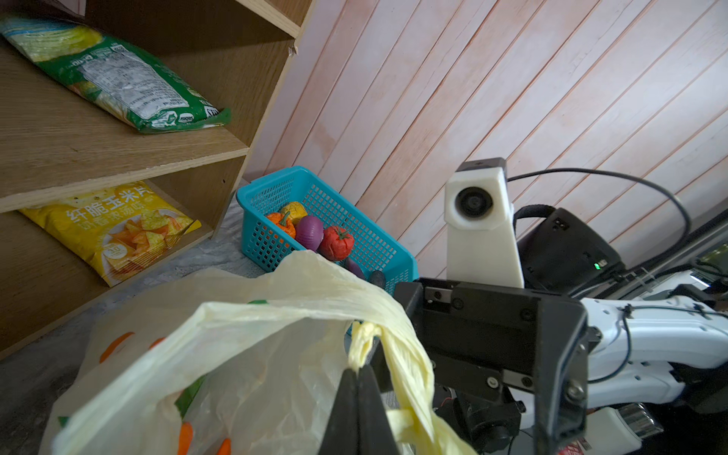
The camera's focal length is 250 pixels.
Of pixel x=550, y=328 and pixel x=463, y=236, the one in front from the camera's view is pixel x=550, y=328.
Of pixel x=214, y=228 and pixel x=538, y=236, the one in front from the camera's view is pixel x=538, y=236.
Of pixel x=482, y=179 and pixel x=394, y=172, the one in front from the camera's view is pixel x=482, y=179.
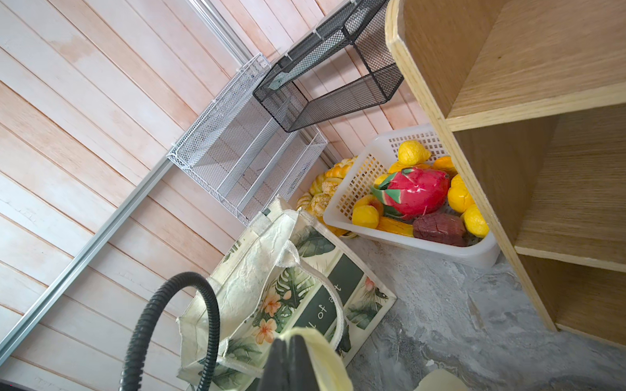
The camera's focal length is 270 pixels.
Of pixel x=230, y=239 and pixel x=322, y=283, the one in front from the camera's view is pixel x=322, y=283.
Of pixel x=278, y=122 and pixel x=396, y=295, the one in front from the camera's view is pixel x=396, y=295.
